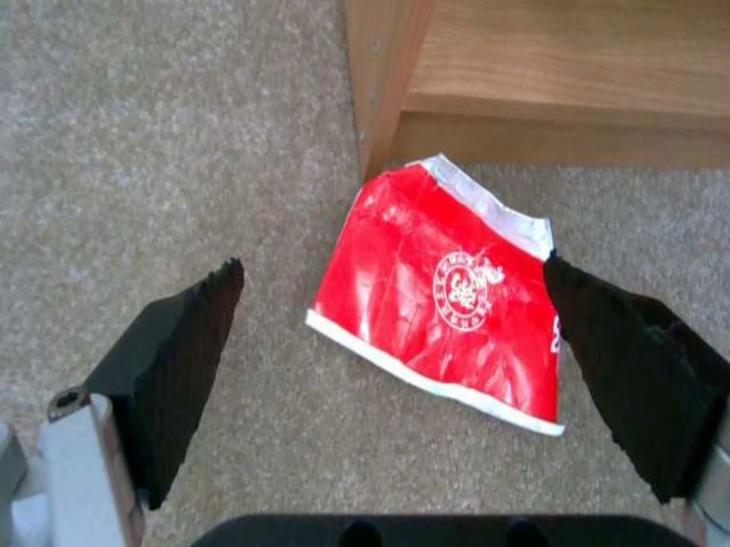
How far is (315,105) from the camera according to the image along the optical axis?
27.8cm

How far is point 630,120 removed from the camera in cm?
24.6

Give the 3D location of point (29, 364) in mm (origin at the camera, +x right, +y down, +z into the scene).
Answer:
(-175, 35, 193)

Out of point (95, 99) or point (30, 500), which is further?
point (95, 99)

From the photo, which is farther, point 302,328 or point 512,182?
point 512,182

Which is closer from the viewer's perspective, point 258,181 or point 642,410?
point 642,410

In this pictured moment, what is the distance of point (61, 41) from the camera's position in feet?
0.815

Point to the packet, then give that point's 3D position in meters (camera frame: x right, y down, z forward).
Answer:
(440, 297), at (0.046, 0.010, 0.223)

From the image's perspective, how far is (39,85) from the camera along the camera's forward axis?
23.7cm

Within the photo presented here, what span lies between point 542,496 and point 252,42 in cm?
31.3

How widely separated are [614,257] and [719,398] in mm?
259

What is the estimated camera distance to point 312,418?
21.5 centimetres

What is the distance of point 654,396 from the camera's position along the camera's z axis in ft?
0.266

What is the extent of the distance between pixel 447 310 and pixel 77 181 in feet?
0.762

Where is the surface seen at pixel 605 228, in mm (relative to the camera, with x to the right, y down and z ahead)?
(194, -28, 297)

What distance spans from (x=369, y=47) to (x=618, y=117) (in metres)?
0.168

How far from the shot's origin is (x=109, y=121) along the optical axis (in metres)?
0.240

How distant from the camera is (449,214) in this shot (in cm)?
22.0
